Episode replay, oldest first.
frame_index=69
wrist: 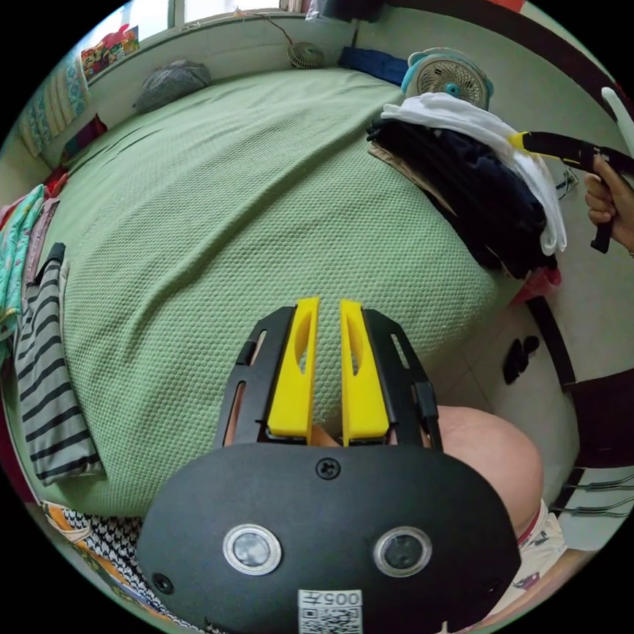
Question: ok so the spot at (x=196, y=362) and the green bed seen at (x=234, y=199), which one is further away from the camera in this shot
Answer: The green bed seen at (x=234, y=199).

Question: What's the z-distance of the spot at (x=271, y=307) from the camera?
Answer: 23.5 cm.

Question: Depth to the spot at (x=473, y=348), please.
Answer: 78.5 cm.

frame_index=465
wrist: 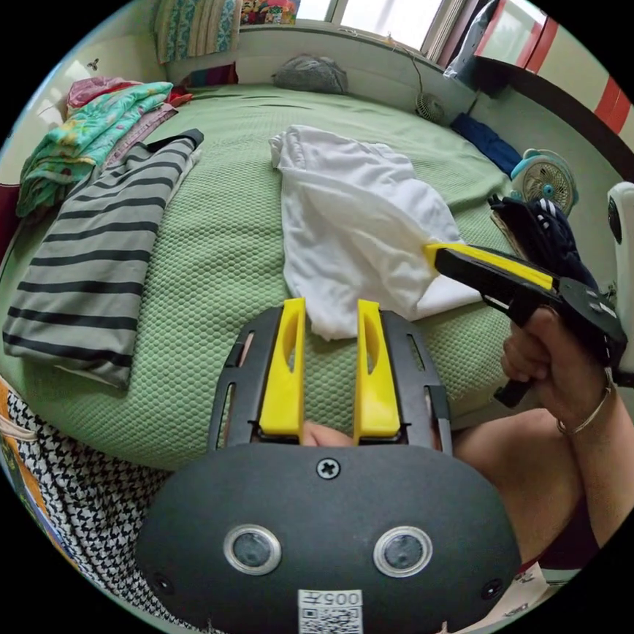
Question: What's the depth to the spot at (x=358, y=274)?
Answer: 22.7 cm.

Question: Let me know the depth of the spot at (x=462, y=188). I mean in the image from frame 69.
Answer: 22.0 cm.

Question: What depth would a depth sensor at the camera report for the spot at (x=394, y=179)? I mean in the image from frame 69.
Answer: 30.0 cm.

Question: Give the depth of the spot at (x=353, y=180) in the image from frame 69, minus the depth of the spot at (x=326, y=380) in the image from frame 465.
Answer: 9.2 cm.

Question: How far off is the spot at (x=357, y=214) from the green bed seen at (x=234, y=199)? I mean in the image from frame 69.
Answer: 19.2 cm.

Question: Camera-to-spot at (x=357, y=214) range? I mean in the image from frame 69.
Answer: 27.8 cm.

